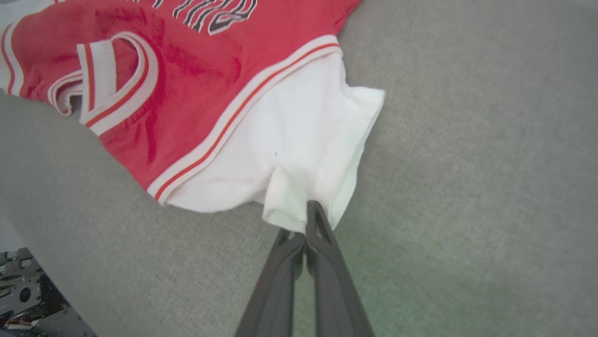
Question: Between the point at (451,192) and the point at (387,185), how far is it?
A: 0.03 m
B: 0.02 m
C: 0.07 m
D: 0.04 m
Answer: D

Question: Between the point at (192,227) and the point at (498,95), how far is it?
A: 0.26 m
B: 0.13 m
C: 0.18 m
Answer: A

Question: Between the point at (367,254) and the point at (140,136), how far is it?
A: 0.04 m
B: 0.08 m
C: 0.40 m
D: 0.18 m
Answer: D

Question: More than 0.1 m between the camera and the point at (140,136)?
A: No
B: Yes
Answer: B

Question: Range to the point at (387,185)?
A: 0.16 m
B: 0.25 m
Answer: A

